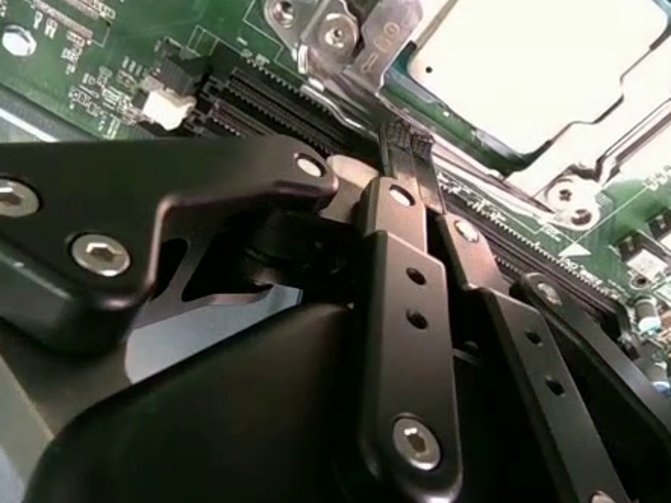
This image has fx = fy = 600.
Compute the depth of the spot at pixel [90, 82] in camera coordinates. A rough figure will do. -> It's 161 millimetres away.
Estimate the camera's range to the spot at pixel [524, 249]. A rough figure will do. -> 177 millimetres, roughly.
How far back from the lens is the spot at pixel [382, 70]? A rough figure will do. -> That's 138 millimetres.
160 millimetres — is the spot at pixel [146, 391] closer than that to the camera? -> yes
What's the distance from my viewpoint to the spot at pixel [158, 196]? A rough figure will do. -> About 88 millimetres.
